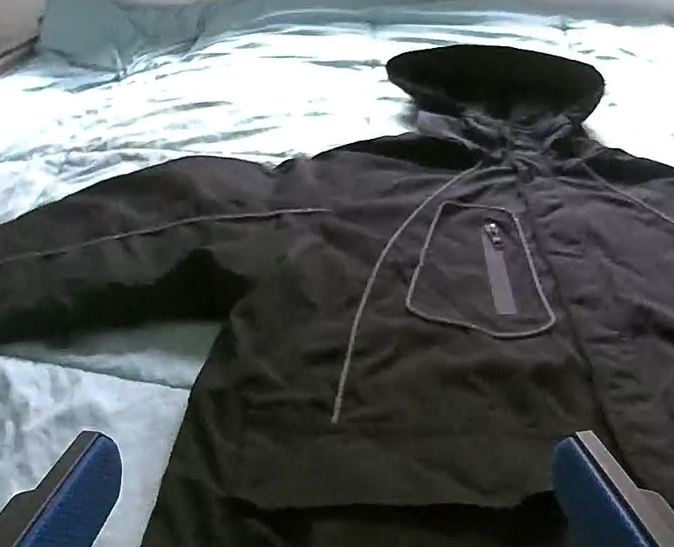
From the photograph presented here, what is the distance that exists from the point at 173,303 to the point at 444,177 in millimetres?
263

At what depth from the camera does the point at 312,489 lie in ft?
0.715

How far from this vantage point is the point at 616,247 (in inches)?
14.75

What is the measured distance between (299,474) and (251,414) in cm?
4.4

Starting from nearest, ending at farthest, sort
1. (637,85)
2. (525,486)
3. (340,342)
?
(525,486) < (340,342) < (637,85)

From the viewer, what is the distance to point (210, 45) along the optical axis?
867 mm

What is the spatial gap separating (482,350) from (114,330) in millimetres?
239

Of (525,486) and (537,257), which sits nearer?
(525,486)

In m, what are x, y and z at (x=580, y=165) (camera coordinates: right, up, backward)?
(0.246, 0.111, -0.480)

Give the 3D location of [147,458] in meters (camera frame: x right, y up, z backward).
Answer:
(-0.101, -0.098, -0.251)

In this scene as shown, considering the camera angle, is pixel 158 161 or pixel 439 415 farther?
pixel 158 161

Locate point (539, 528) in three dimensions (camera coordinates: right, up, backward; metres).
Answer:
(0.089, -0.112, -0.197)

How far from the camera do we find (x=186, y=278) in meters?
0.333

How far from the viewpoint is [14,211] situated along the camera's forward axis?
0.499 m

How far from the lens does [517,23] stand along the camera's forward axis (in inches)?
34.25

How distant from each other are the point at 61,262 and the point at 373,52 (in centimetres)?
62.4

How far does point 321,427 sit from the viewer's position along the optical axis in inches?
9.66

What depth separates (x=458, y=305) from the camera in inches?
12.54

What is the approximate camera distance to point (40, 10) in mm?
984

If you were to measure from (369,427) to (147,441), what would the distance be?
121 millimetres

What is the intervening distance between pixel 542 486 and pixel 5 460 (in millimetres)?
283

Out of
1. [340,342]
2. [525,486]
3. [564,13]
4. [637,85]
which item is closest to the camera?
[525,486]

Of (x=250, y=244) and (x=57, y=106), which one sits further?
(x=57, y=106)
